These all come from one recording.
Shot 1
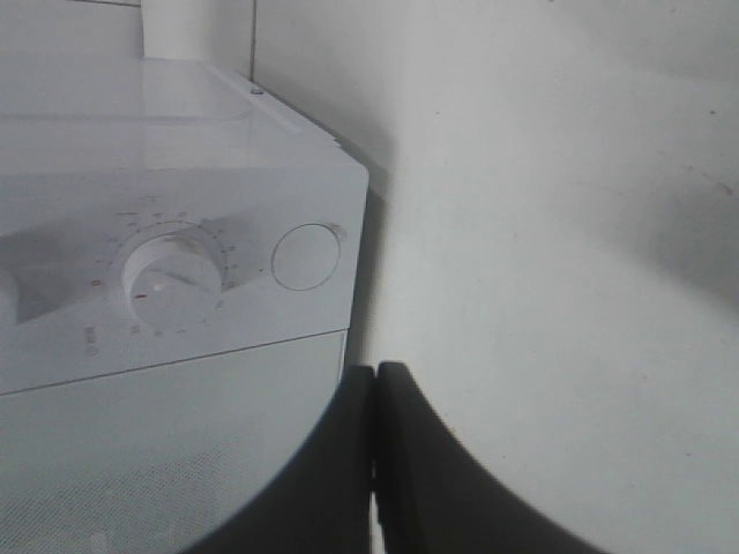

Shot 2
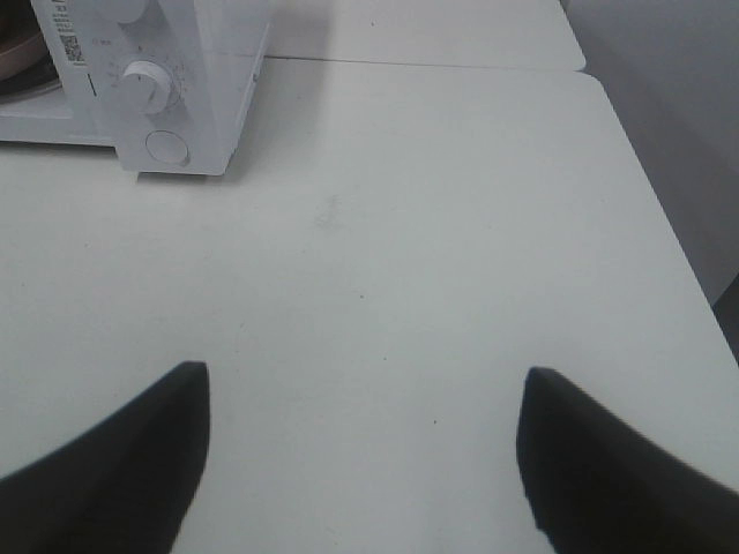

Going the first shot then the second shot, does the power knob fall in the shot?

no

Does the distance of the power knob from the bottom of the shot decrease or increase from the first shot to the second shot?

increase

